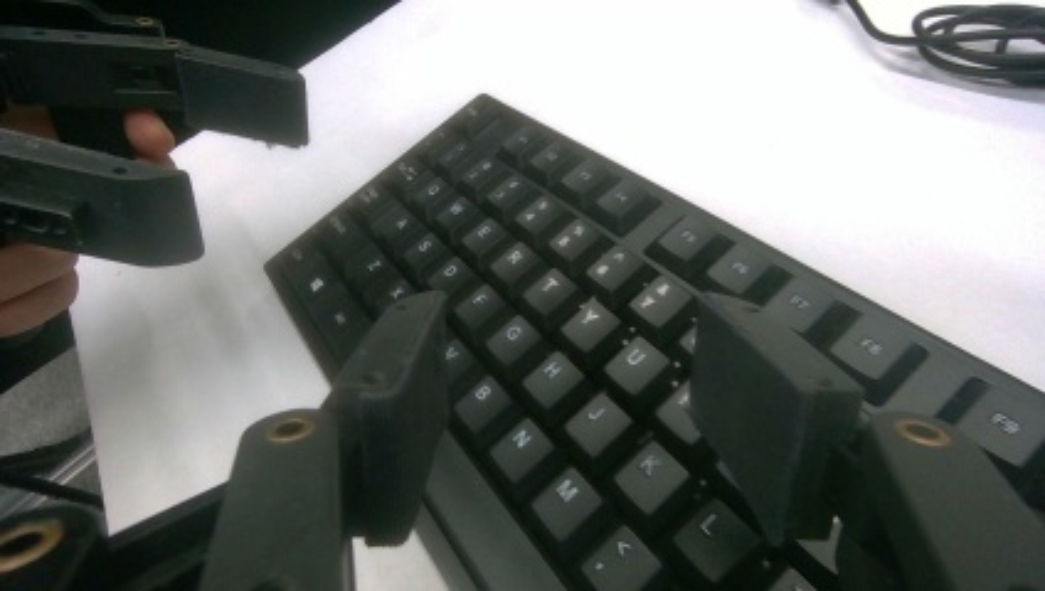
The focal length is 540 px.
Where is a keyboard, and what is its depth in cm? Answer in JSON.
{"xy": [582, 498], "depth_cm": 13.0}
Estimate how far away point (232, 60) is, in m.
0.175
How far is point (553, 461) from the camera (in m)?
0.139
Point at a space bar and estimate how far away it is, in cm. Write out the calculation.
Position in the image: (499, 555)
Endpoints: (457, 548), (507, 511)
Size in the image = √((507 − 457)² + (548 − 511)²) = 62 px
Physical size ≈ 1.5 cm
Distance = focal length × physical size ÷ size in the image = 540 × 1.5 ÷ 62 = 13.1 cm
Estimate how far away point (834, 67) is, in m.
0.220
